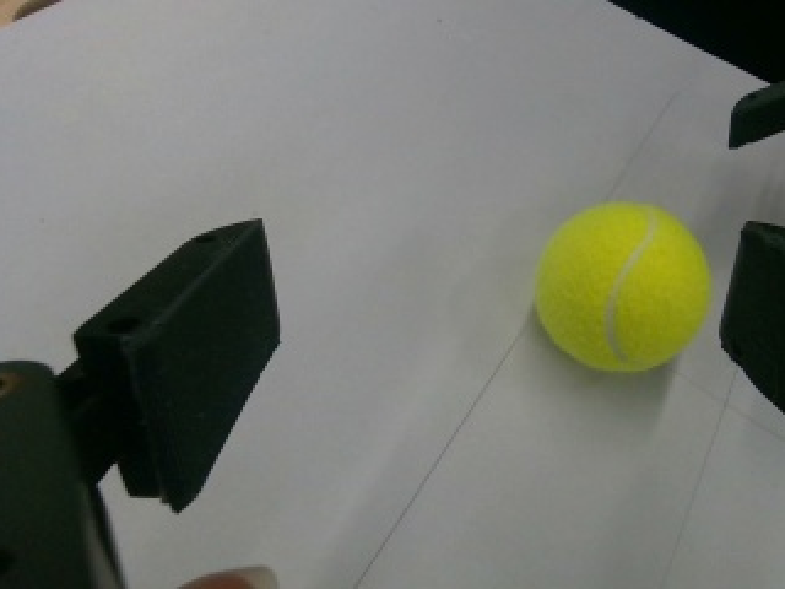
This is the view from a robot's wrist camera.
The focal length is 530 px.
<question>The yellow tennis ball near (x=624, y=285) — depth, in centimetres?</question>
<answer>18.3 cm</answer>
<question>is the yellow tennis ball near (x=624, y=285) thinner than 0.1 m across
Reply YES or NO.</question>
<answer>YES</answer>
